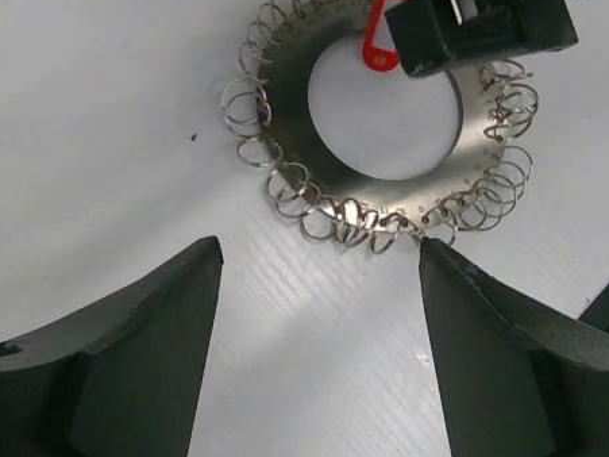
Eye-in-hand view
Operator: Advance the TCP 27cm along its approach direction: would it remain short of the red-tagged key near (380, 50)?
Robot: No.
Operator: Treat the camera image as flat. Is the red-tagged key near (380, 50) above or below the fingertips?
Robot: Above.
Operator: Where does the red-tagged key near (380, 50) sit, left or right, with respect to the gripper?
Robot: Right.
